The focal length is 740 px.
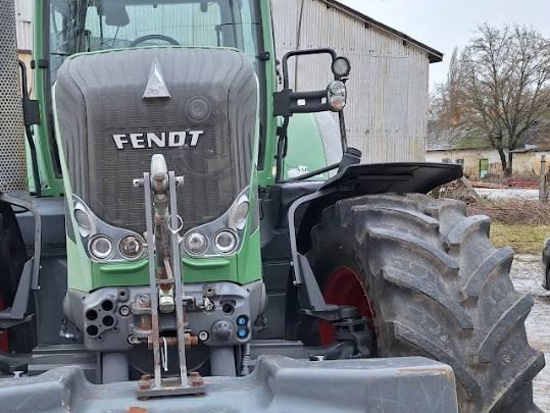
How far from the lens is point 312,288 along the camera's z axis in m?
3.23

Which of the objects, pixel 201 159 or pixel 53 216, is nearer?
pixel 201 159

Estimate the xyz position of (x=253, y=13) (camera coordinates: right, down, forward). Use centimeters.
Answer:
(-11, -95, 373)

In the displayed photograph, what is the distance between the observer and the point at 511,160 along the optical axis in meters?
59.7

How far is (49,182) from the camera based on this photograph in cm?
363

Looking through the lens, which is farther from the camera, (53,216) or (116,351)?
(53,216)

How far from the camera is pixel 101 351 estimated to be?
262 centimetres

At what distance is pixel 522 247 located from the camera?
14.3 metres

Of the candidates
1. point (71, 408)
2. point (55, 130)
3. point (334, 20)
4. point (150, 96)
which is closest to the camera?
point (71, 408)

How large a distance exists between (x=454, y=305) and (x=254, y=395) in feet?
2.74

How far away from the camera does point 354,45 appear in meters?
19.5

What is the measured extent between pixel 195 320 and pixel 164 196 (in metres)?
0.51

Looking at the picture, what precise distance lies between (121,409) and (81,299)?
0.81m

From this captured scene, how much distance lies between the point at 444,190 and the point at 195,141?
57.5 feet

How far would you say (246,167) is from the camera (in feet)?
9.16

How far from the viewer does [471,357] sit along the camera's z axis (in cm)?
248

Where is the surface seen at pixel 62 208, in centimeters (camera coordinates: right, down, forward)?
(-100, 1, 340)

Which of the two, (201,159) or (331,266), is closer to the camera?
(201,159)

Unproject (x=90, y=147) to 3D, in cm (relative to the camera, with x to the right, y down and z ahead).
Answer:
(-67, -22, 264)

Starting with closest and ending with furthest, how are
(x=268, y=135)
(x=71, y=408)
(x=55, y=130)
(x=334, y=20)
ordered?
(x=71, y=408) → (x=55, y=130) → (x=268, y=135) → (x=334, y=20)

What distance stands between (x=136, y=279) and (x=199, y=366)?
0.42 meters

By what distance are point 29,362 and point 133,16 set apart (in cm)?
173

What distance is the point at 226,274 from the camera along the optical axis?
2754 mm
